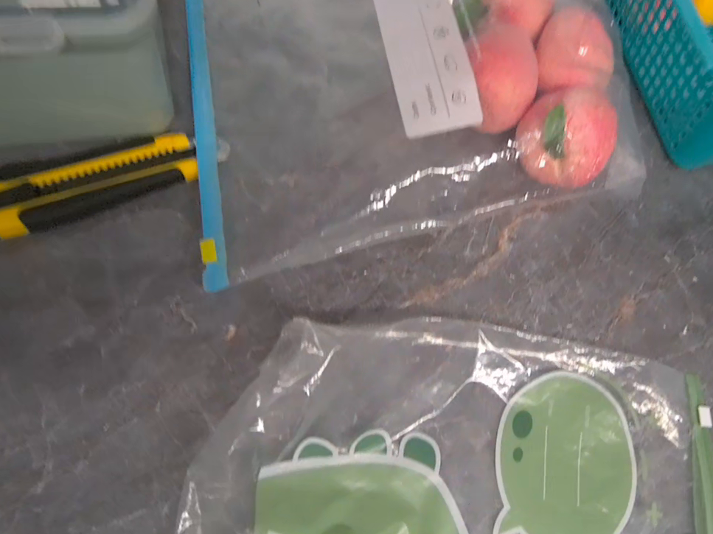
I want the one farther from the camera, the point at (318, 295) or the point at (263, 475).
the point at (318, 295)

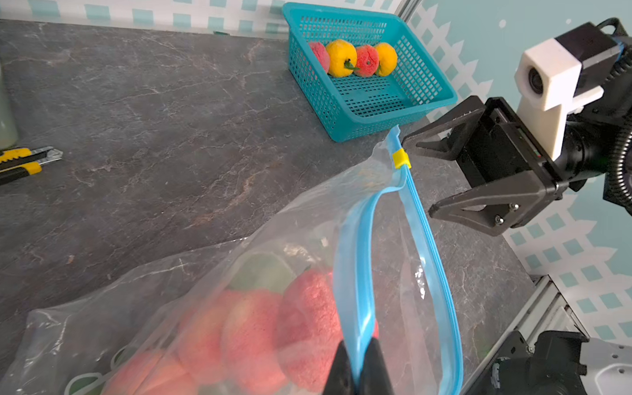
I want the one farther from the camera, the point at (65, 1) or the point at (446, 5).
the point at (446, 5)

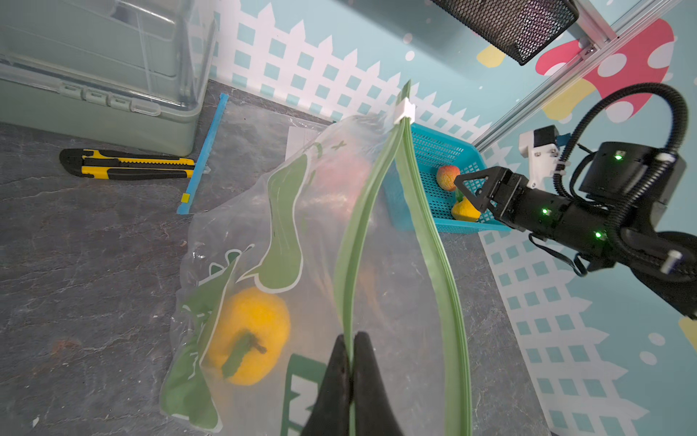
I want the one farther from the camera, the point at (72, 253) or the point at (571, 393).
the point at (571, 393)

